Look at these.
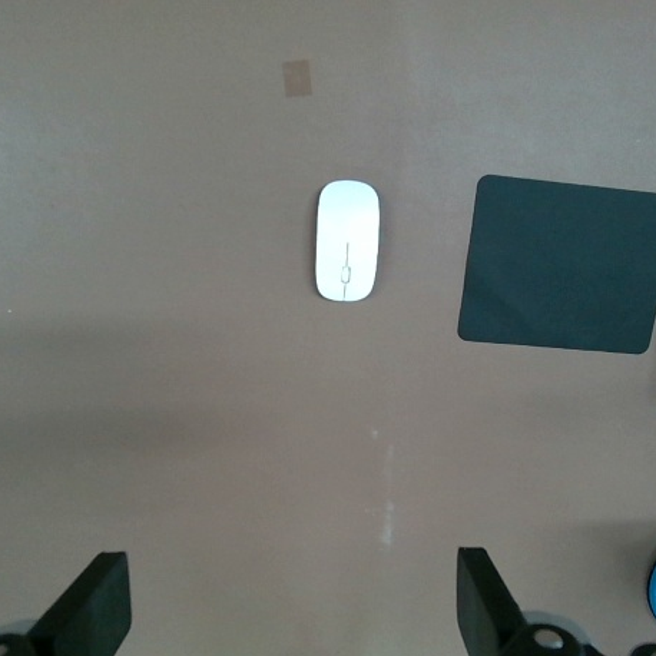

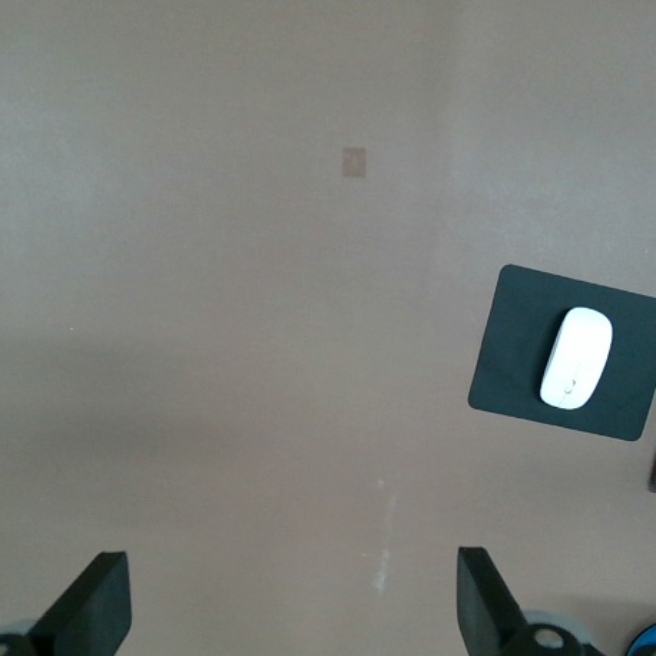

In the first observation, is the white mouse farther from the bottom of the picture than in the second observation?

Yes

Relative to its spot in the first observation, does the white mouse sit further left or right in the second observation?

Right

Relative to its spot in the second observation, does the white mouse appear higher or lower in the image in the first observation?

Higher

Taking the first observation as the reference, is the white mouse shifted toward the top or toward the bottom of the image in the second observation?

Toward the bottom

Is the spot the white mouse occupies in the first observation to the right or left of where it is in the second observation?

Left

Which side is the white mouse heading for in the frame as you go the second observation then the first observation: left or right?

Left

